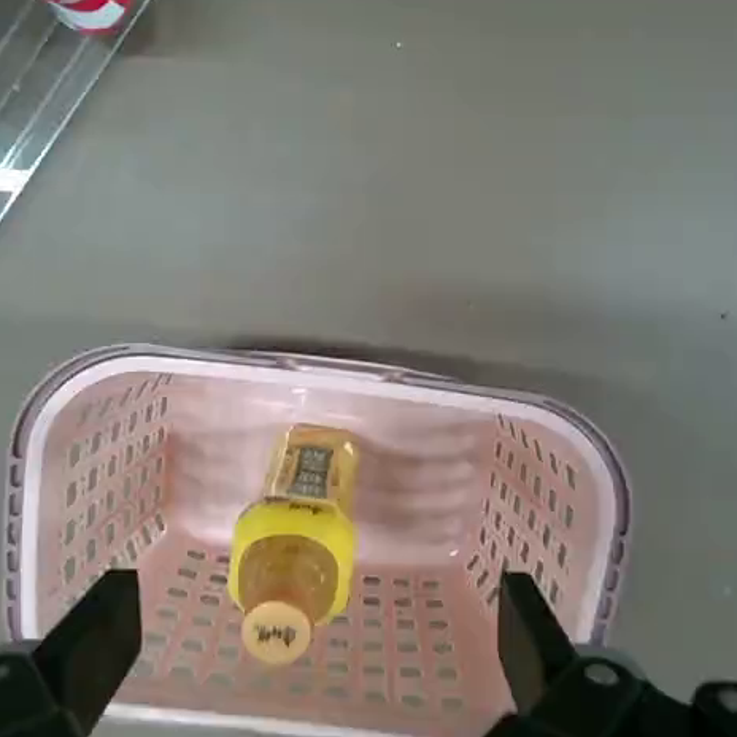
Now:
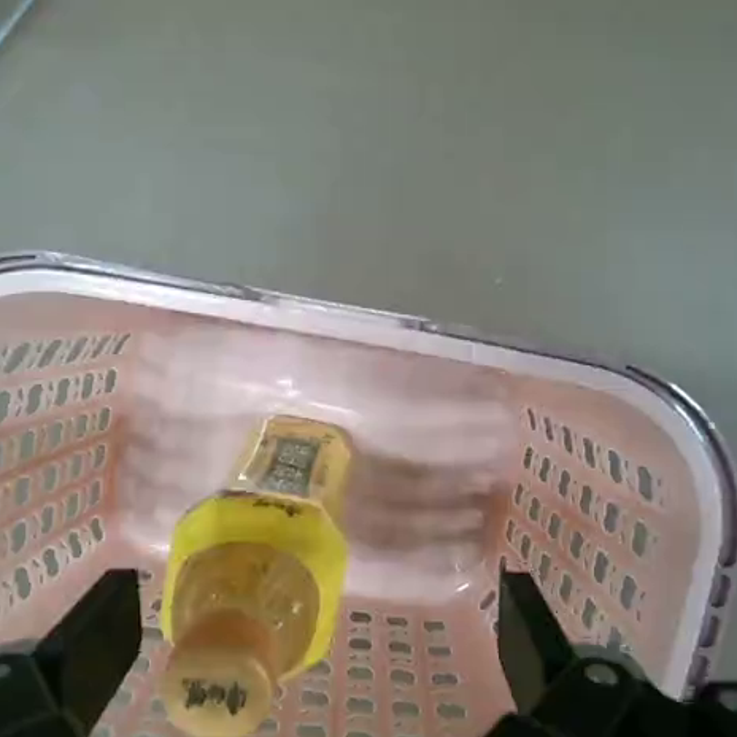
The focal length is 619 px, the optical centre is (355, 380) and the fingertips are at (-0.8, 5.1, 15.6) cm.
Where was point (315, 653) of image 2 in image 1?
[337, 609]
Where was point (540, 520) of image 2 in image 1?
[507, 499]
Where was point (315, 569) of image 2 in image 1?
[334, 550]
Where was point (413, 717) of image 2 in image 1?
[414, 652]
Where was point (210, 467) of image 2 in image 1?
[246, 469]
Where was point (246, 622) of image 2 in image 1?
[289, 588]
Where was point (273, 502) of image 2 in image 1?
[302, 504]
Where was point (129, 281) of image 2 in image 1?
[191, 360]
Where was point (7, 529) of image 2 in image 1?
[102, 529]
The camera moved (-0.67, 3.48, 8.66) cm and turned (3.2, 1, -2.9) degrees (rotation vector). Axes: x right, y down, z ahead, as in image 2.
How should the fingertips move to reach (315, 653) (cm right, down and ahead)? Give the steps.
Same point in image 1: (337, 609)
Lens distortion: small
With the camera's turn undone = (337, 609) rotated by (-3.2, -1, 2.9) degrees = (313, 648)
Disparity in y = 648 − 653 = -5 px, too small to triangulate
Estimated depth ≈ 19.6 cm
Right of the camera = (x − centre x) × depth ÷ focal length = (315 − 355) × 19.6 ÷ 619 = -1.3 cm
Down from the camera = (y − centre y) × depth ÷ focal length = (653 − 380) × 19.6 ÷ 619 = 8.6 cm
From the fingertips = (right, down, depth) − fingertips = (-1.3, 8.6, 19.6) − (-0.8, 5.1, 15.6) = (-0.5, 3.5, 4.0) cm
Is that point where the fingertips would close? no
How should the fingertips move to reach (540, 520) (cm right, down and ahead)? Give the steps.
Same point in image 1: (507, 499)
Lens distortion: small
With the camera's turn undone = (507, 499) rotated by (-3.2, -1, 2.9) degrees = (490, 542)
Disparity in x = 490 − 540 = -50 px
Pixels from centre = 490 − 355 = 135 px
Depth = (focal length × move right − pixels from centre × move ahead) ÷ disparity = (619 × (-0.67) − 135 × 8.66) ÷ (-50) = (-414.73 − 1169.1) ÷ (-50) = -1583.83 ÷ (-50) = 31.7 cm
Right of the camera = (x − centre x) × depth ÷ focal length = (540 − 355) × 31.7 ÷ 619 = 9.5 cm
Down from the camera = (y − centre y) × depth ÷ focal length = (520 − 380) × 31.7 ÷ 619 = 7.2 cm
From the fingertips = (right, down, depth) − fingertips = (9.5, 7.2, 31.7) − (-0.8, 5.1, 15.6) = (10.3, 2.1, 16.1) cm
Is that point where the fingertips would close? no
